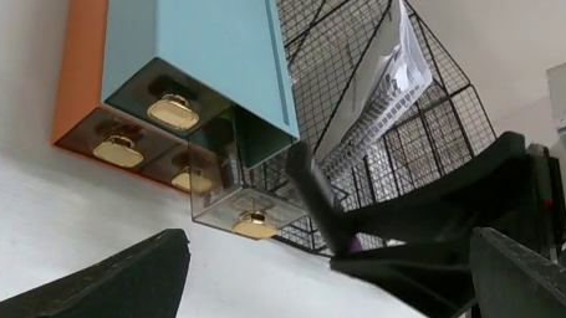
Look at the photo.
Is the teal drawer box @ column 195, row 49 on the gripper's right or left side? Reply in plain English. It's left for the teal drawer box @ column 195, row 49.
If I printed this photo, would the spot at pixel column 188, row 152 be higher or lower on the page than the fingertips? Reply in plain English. The spot at pixel column 188, row 152 is higher in the photo.
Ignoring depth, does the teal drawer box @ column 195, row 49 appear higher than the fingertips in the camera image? Yes.
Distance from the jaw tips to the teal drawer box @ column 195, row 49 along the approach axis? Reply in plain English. 25.1 centimeters or so.
